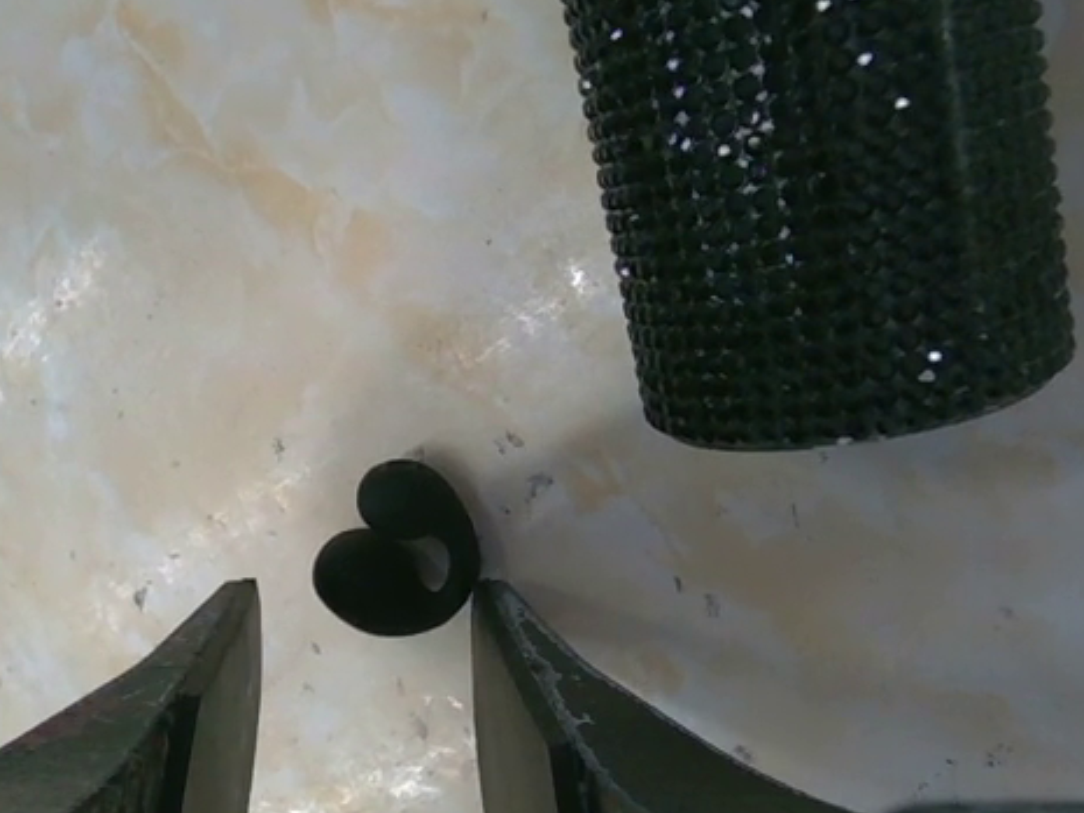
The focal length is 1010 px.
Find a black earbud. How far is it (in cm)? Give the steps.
Location: (369, 585)
Opposite edges: (363, 629), (448, 482)
Size in the image = sqrt((448 - 363)**2 + (629 - 482)**2) = 170 px
Real size ~ 2.5 cm
Depth = focal length * real size / size in the image = 1010 * 2.5 / 170 = 14.9 cm
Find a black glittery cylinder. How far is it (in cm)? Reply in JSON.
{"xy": [810, 43], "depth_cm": 7.9}
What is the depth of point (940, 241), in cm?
8.0
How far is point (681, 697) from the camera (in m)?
0.141
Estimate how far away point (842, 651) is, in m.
0.127
